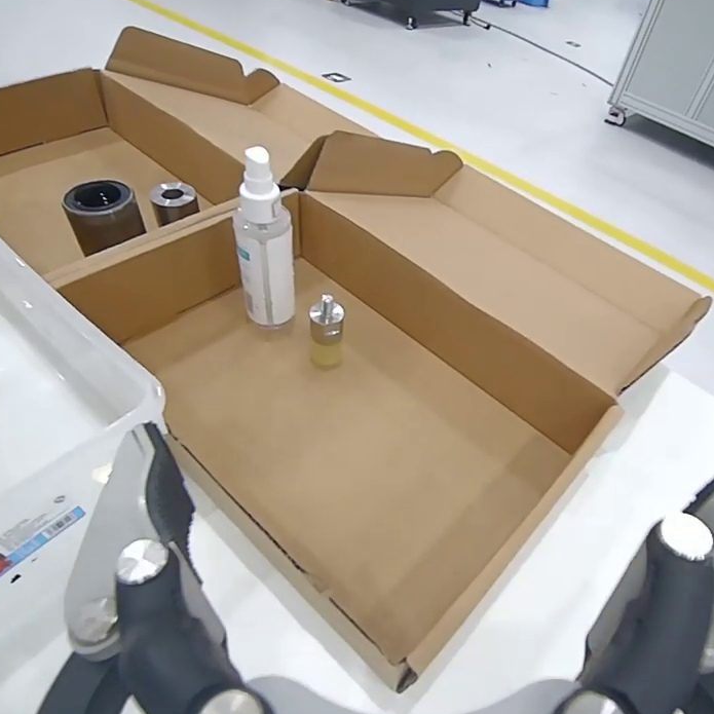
Question: Please report the distance between the lens and the small white bottle. A rough figure will do. Write numbers in words.
Answer: three hundred forty millimetres

Question: open gripper how much for the small white bottle? A rough figure will do. Write numbers in words.
Answer: forty millimetres

